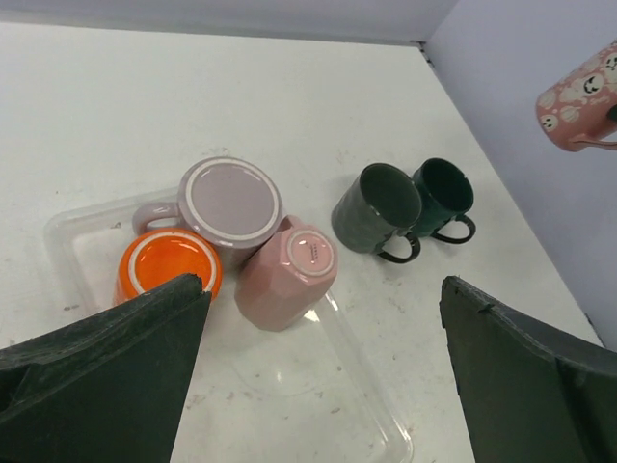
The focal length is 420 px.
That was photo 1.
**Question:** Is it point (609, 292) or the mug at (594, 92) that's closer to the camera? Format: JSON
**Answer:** {"answer": "mug at (594, 92)"}

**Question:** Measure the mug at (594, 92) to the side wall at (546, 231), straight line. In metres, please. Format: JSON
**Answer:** {"answer_m": 0.405}

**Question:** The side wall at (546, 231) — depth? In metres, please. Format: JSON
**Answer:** {"answer_m": 0.766}

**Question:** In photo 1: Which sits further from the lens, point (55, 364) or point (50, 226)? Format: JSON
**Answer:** {"answer": "point (50, 226)"}

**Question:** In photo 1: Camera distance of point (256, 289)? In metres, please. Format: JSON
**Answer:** {"answer_m": 0.403}

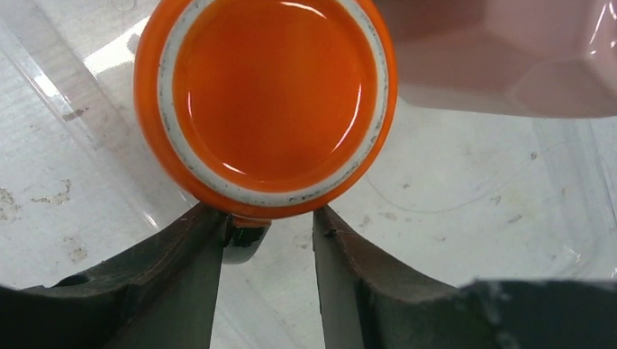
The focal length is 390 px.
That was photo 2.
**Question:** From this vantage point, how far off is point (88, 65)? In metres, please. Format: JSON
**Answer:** {"answer_m": 0.168}

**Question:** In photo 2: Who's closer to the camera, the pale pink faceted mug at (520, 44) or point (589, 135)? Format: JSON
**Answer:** {"answer": "pale pink faceted mug at (520, 44)"}

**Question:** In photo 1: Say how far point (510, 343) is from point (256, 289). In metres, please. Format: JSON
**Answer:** {"answer_m": 0.332}

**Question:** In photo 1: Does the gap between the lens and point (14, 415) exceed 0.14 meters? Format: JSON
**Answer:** {"answer": false}

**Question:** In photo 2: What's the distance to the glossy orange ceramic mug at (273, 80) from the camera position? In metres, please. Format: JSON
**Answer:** {"answer_m": 0.114}

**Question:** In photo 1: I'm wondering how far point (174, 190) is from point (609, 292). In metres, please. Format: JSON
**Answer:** {"answer_m": 0.727}

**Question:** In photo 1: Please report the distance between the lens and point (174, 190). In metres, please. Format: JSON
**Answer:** {"answer_m": 0.488}

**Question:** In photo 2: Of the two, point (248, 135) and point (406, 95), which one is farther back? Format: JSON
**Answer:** {"answer": "point (406, 95)"}

